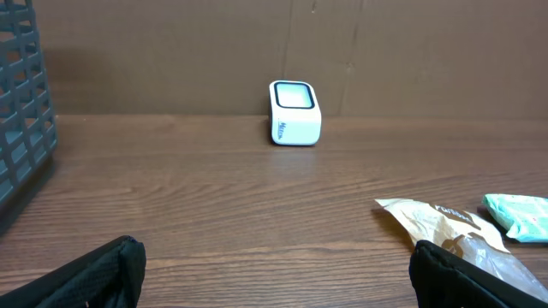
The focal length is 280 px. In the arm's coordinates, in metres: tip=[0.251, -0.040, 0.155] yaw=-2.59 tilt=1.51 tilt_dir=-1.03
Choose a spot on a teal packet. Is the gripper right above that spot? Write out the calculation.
Teal packet: at (518, 212)
Where the gripper would land: below the image
Error right in the image ≈ 0.332 m
Error up in the image ≈ 0.208 m
Image right, in the arm's axes = (cos(yaw), sin(yaw)) = (cos(-2.59), sin(-2.59)) = (-0.852, -0.524)
Image up, in the arm's axes = (-sin(yaw), cos(yaw)) = (0.524, -0.852)
Move = error right · image right + error up · image up = 0.332 · (-0.852, -0.524) + 0.208 · (0.524, -0.852) = (-0.174, -0.351) m
Goal = tip + move = (0.251, -0.040) + (-0.174, -0.351) = (0.077, -0.391) m
Length of the move = √((-0.174)² + (-0.351)²) = 0.392 m
Lined up (within 0.02 m)? 0.392 ≥ 0.02, so no
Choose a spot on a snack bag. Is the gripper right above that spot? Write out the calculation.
Snack bag: at (454, 228)
Where the gripper would land: below the image
Error right in the image ≈ 0.204 m
Error up in the image ≈ 0.150 m
Image right, in the arm's axes = (cos(yaw), sin(yaw)) = (cos(-2.59), sin(-2.59)) = (-0.852, -0.524)
Image up, in the arm's axes = (-sin(yaw), cos(yaw)) = (0.524, -0.852)
Move = error right · image right + error up · image up = 0.204 · (-0.852, -0.524) + 0.150 · (0.524, -0.852) = (-0.095, -0.235) m
Goal = tip + move = (0.251, -0.040) + (-0.095, -0.235) = (0.156, -0.275) m
Length of the move = √((-0.095)² + (-0.235)²) = 0.253 m
Lined up (within 0.02 m)? 0.253 ≥ 0.02, so no
